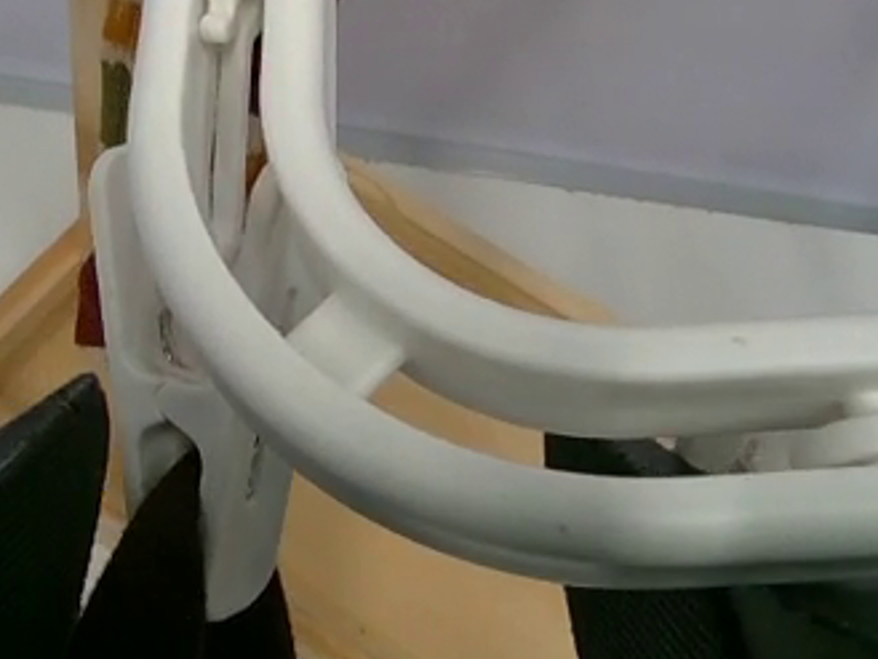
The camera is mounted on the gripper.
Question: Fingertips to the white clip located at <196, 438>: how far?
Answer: approx 18 millimetres

